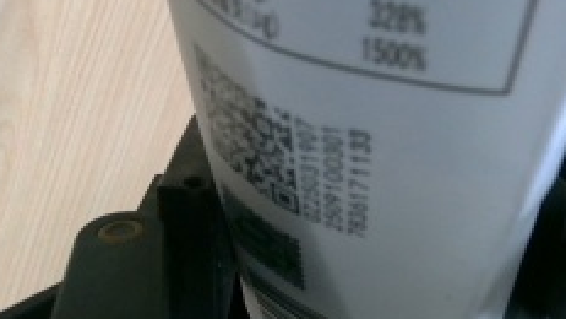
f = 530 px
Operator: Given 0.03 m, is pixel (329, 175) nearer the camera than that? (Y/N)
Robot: N
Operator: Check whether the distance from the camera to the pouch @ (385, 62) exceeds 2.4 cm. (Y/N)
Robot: Y
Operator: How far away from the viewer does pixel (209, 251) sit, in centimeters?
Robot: Somewhere near 8.2 cm.
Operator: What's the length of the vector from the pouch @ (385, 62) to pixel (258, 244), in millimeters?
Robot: approx 39 mm
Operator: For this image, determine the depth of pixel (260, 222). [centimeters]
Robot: Roughly 7.7 cm.
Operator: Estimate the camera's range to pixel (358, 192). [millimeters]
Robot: The depth is 66 mm.
